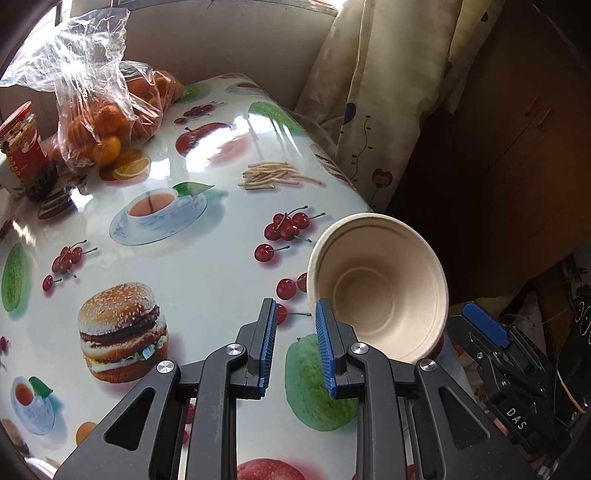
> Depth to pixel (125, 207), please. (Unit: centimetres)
Maybe 19.2 cm.
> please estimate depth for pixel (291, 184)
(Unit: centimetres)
Around 25.1 cm.
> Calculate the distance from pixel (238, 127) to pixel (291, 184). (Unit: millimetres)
~126 mm
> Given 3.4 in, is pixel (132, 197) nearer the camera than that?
no
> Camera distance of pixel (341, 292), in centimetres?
Approximately 20.3 cm.
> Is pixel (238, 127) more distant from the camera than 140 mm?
yes
